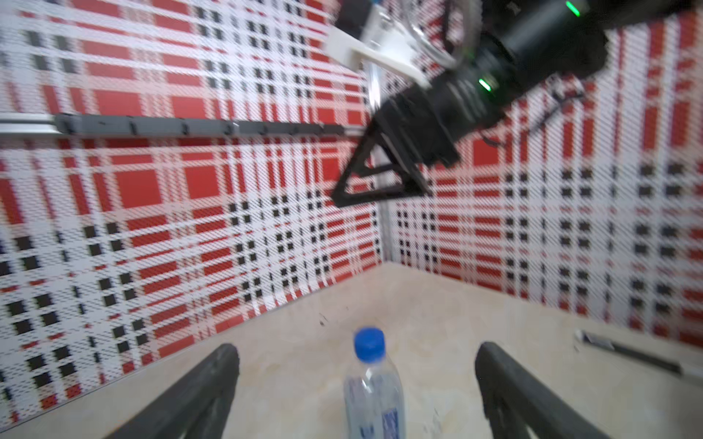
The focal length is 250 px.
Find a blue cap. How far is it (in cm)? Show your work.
Position in the image: (369, 342)
Edges: (354, 346), (384, 343)
Apparent size = sqrt((384 - 354)^2 + (346 - 343)^2) = 30 px
Real size ≈ 3.1 cm
Distance = focal length * real size / apparent size = 250 * 3.1 / 30 = 25.8 cm
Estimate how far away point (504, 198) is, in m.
0.615
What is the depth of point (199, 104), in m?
0.549
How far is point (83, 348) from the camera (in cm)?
47.8
